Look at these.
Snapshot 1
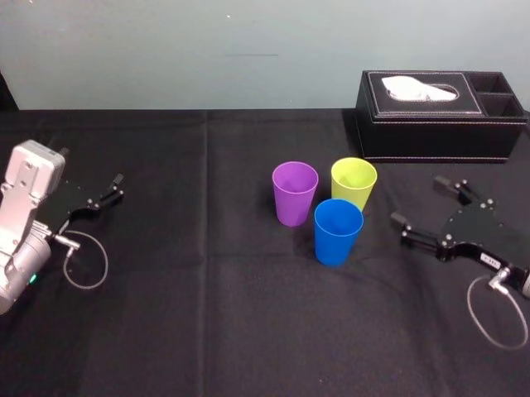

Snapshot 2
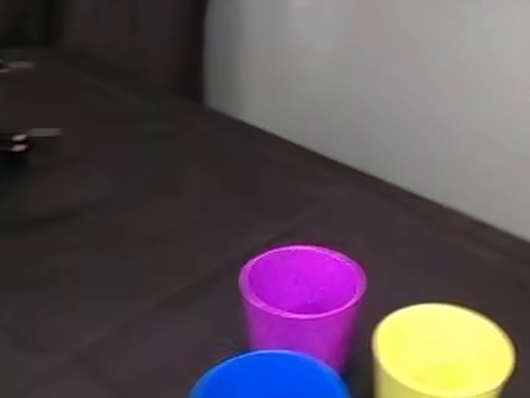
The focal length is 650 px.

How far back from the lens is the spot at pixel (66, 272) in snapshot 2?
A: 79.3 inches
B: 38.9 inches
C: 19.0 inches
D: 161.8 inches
C
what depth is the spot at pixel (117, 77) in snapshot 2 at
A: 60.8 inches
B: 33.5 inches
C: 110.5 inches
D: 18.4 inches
B
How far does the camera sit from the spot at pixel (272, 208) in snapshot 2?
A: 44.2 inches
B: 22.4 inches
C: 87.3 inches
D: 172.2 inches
B
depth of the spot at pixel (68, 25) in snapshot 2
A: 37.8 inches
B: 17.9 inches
A
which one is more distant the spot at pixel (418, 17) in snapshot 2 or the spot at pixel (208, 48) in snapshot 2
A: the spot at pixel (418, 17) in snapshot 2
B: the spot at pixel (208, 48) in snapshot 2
B
